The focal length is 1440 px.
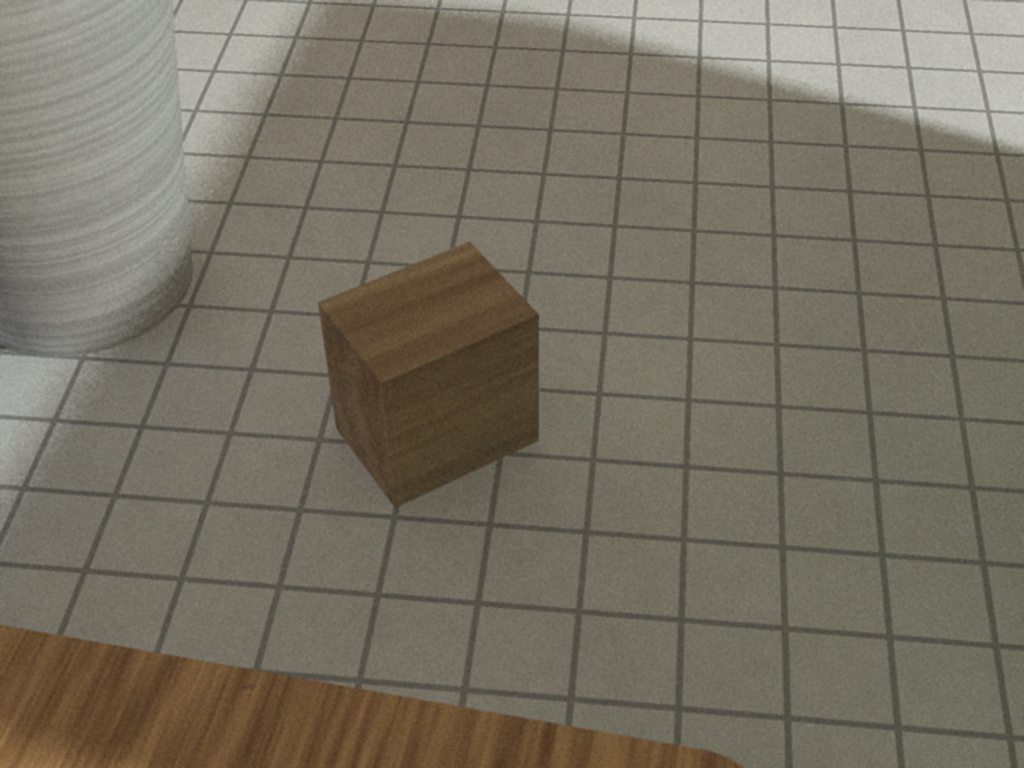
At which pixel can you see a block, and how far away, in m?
(432, 371), 0.269 m

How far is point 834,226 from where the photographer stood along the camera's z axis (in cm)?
34.9

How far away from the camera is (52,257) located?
296 millimetres

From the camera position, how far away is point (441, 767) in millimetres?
247

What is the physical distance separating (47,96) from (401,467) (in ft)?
0.314

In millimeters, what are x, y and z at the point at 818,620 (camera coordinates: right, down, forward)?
(57, 44, 268)

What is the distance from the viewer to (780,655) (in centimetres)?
26.3

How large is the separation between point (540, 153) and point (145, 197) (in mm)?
112

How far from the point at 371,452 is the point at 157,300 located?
0.070 meters

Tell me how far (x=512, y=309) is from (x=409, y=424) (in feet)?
0.097

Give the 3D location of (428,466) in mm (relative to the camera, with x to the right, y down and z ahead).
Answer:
(-17, 16, 286)

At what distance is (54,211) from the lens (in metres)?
0.287

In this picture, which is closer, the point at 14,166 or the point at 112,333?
the point at 14,166

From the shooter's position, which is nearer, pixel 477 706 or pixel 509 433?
pixel 477 706

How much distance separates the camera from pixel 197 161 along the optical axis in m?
0.371

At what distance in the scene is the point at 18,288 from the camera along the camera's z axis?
30.3 cm

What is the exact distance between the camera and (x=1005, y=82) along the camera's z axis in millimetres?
391

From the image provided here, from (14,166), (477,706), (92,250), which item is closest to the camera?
(477,706)
